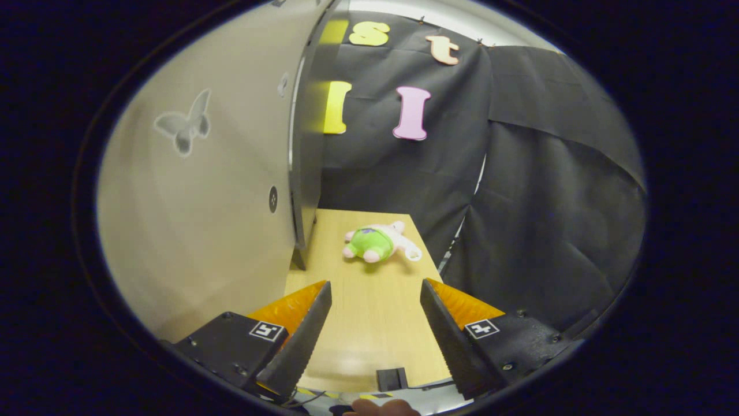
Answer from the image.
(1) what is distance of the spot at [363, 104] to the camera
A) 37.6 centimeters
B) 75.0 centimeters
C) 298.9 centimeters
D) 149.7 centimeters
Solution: B
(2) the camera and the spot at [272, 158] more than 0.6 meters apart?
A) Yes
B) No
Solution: B
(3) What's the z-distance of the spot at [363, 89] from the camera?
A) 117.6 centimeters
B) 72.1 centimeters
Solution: B
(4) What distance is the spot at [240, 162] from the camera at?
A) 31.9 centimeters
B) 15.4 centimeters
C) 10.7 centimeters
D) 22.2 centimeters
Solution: B
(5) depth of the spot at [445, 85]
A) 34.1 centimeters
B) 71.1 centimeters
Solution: B
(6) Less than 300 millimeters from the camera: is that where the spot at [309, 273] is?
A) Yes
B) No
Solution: B
